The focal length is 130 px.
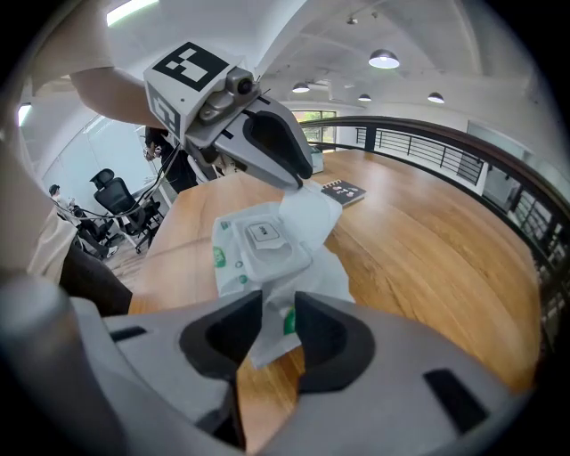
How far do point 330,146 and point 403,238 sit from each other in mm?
1303

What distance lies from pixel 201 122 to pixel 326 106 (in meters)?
6.872

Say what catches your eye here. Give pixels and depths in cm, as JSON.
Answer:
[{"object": "notebook", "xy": [344, 190], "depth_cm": 28.5}]

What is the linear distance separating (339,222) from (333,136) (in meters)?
6.837

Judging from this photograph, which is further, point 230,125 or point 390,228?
point 390,228

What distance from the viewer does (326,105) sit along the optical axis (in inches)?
170.60

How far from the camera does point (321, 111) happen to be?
460.7 cm

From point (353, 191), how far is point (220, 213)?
317mm

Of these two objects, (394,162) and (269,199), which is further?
(394,162)

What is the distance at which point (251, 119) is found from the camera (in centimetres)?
11.9

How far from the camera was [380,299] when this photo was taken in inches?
4.43

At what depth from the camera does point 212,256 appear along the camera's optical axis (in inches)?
8.17

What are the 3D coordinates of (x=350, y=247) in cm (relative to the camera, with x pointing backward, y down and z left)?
(-17.4, 2.9, -9.9)

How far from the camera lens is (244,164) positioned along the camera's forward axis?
0.126 meters

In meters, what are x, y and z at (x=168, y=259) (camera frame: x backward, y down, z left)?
(-0.212, 0.064, 0.214)

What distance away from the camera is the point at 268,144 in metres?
0.157

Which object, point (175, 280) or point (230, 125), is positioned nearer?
point (230, 125)

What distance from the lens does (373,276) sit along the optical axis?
0.440 ft
